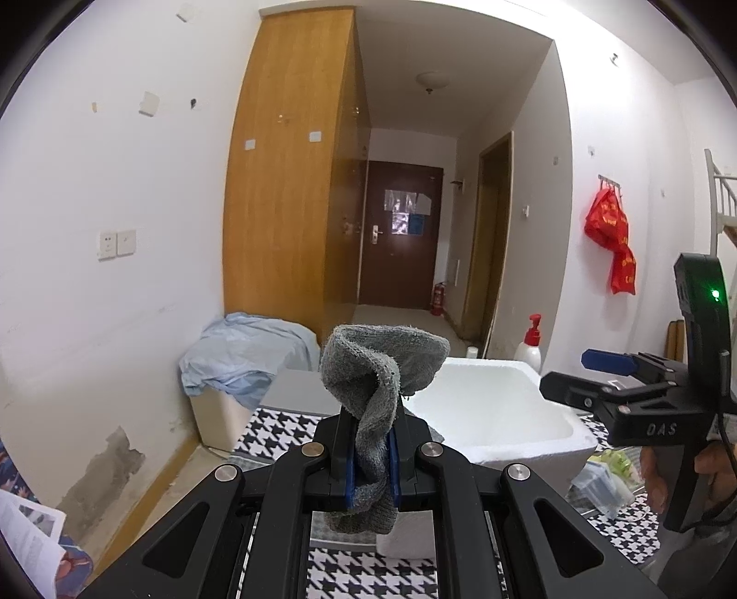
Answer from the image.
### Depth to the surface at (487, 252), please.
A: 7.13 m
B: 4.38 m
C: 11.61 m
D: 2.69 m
D: 2.69 m

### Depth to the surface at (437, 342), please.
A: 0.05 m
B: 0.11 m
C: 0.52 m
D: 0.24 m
B: 0.11 m

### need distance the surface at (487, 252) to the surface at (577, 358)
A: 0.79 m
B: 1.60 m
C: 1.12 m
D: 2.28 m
B: 1.60 m

